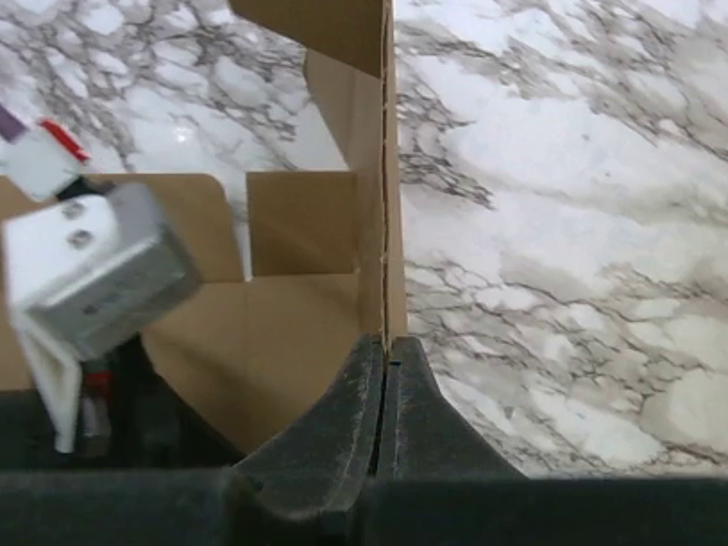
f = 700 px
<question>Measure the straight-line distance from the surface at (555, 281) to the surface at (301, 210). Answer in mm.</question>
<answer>About 149 millimeters, straight-line.</answer>
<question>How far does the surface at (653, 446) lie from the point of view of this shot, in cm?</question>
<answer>Roughly 36.9 centimeters from the viewpoint.</answer>
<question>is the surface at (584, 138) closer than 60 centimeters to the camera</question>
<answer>yes</answer>
